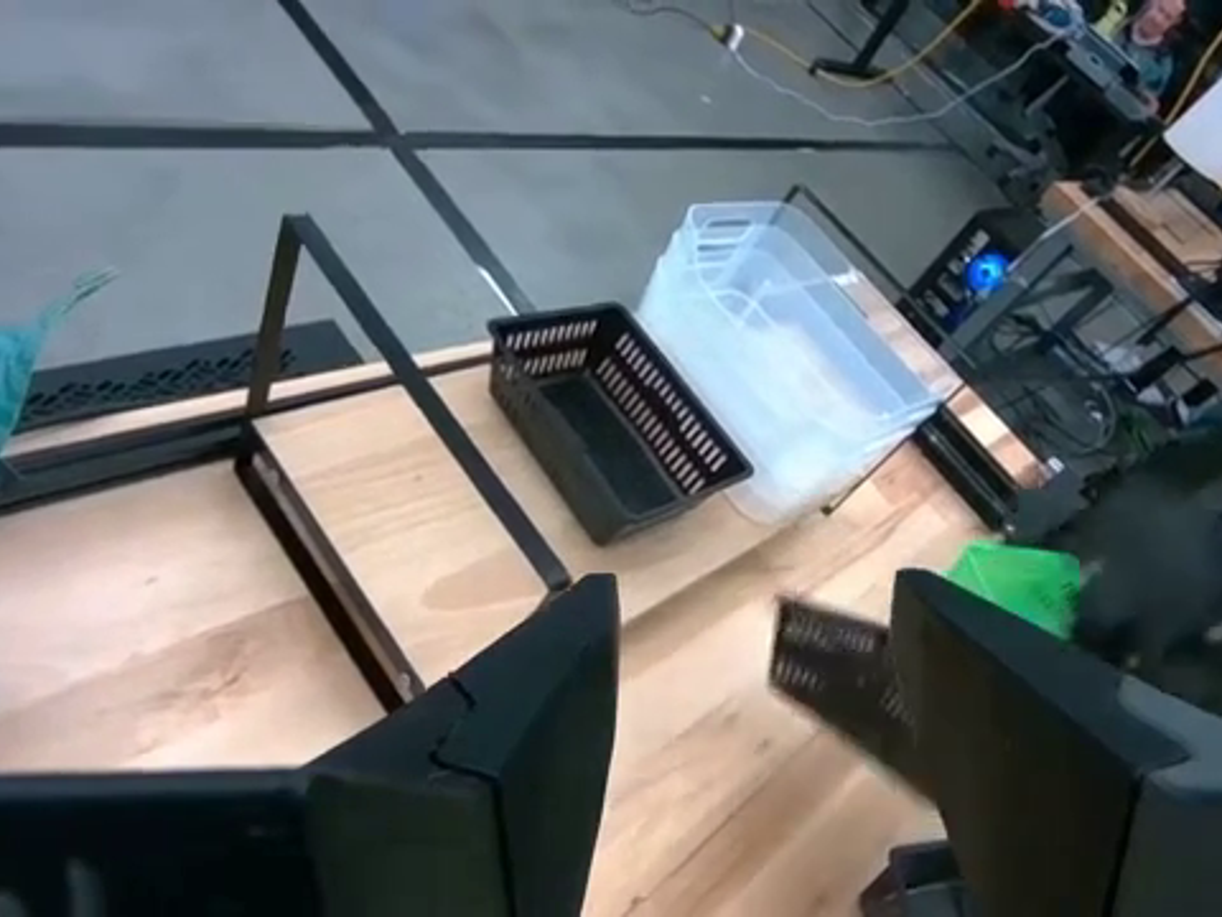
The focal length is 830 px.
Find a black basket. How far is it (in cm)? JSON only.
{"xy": [625, 436], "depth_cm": 54.6}
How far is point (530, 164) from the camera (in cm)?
243.5
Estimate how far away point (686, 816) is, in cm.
46.9
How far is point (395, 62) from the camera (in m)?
2.422
